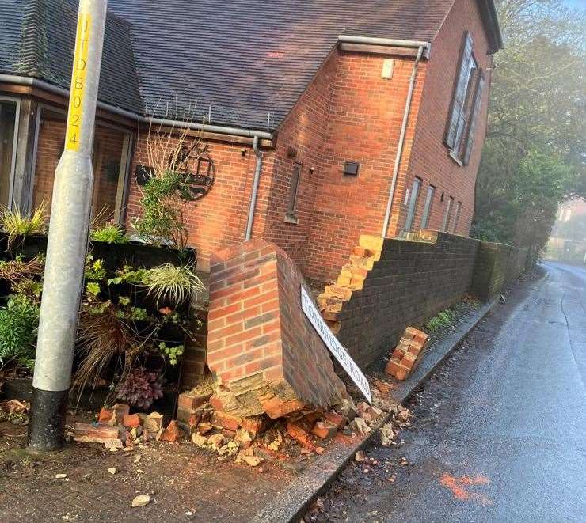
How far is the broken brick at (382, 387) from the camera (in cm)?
576.6
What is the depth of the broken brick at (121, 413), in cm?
370.9
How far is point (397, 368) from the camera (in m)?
6.27
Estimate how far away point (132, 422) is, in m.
3.65
